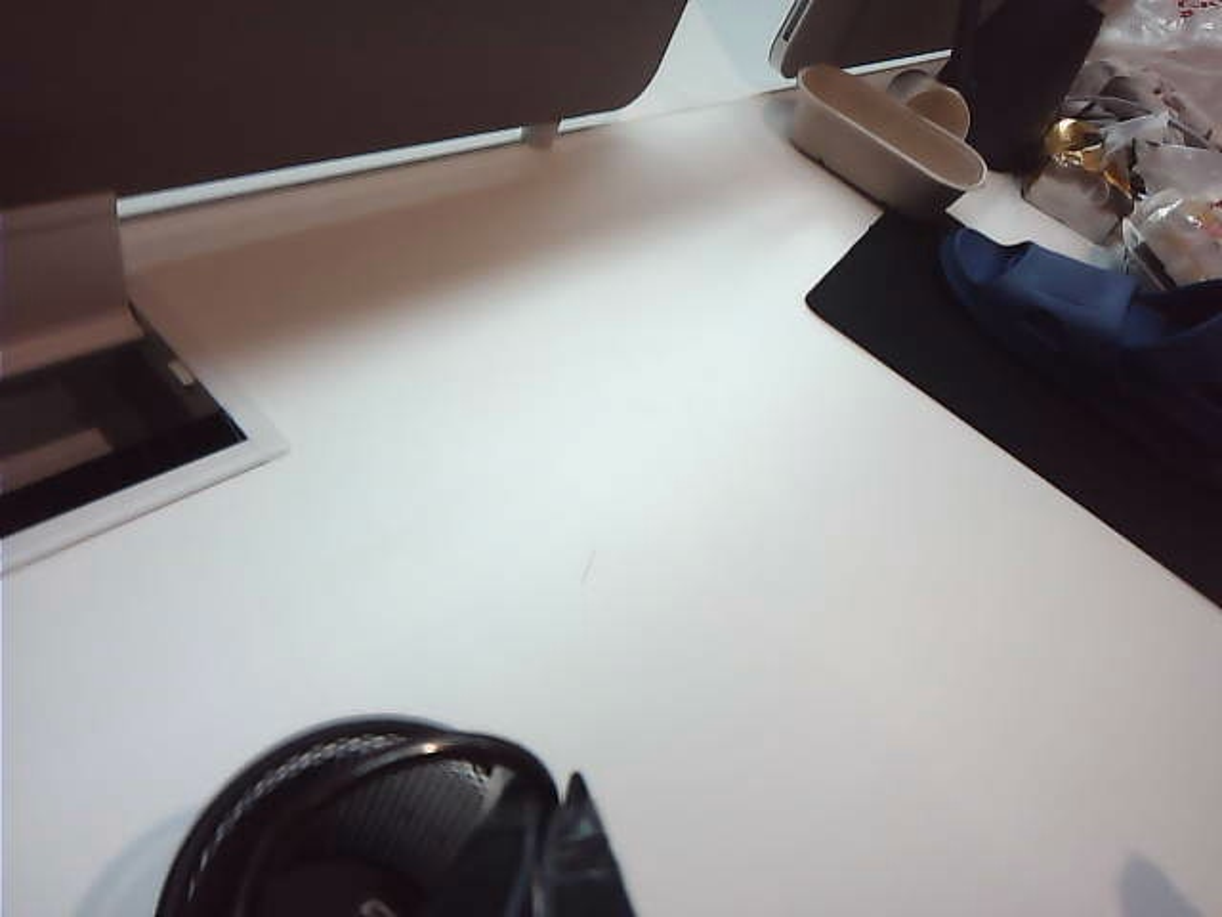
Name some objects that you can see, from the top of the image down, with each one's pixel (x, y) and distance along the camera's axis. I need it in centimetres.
beige plastic container: [919, 90], 86.3 cm
dark desk divider panel: [119, 96], 36.6 cm
beige plastic container: [905, 161], 74.7 cm
clear plastic bag: [1161, 167], 94.6 cm
clear plastic bag: [1173, 235], 83.5 cm
black desk mat: [890, 297], 68.2 cm

